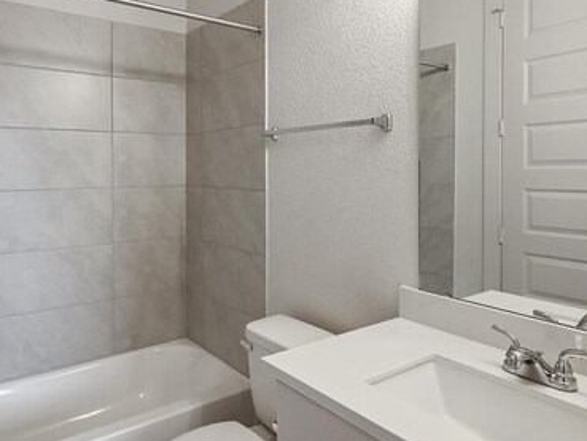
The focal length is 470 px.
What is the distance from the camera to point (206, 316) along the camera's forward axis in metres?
2.37

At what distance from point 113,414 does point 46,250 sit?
2.74ft

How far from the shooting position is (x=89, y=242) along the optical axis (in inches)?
85.5

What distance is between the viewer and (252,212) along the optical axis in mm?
2033

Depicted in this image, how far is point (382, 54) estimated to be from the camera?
57.7 inches

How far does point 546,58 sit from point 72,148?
1.87 m

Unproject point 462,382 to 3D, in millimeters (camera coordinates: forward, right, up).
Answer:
(1093, 378, -369)

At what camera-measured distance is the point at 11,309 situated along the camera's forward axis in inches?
77.5

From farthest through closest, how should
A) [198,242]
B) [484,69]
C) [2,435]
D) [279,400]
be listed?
1. [198,242]
2. [2,435]
3. [484,69]
4. [279,400]

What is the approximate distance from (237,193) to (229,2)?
0.88 metres

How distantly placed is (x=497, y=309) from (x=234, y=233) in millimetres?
1238

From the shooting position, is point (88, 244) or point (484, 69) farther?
point (88, 244)

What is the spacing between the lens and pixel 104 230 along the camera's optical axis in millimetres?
2210

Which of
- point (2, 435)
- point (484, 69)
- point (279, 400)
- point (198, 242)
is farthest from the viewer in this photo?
point (198, 242)

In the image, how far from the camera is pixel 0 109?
6.19 feet

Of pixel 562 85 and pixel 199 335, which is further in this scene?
pixel 199 335

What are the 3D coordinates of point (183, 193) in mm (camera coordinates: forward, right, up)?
(2493, -603, 147)

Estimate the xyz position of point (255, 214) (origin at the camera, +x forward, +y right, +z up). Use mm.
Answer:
(2017, -172, 27)

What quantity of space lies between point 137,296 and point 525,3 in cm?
202

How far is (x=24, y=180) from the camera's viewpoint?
1.97 metres

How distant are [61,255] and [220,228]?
2.48 feet

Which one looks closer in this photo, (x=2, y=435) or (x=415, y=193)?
(x=415, y=193)

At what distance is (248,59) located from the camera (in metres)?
2.02
